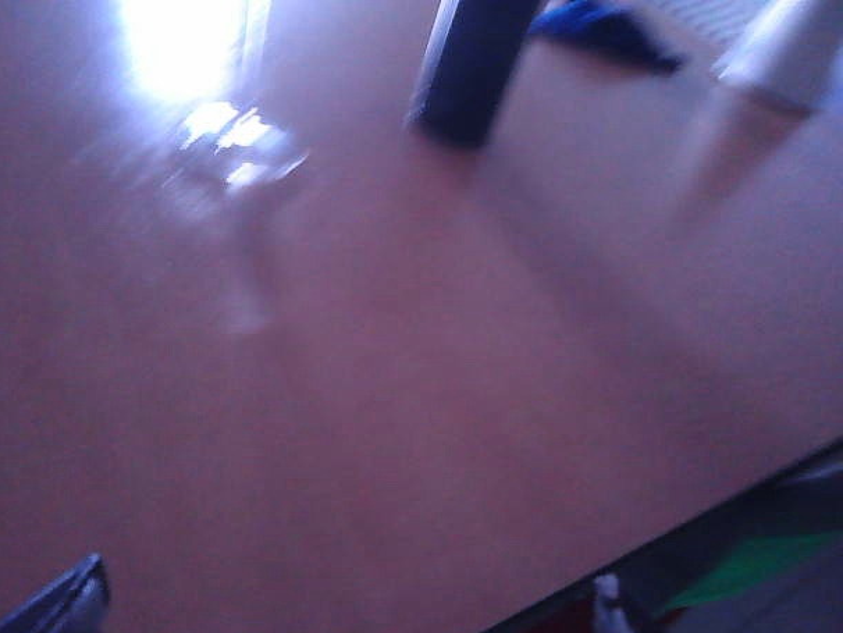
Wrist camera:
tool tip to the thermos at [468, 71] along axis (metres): 0.43
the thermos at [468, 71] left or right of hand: right
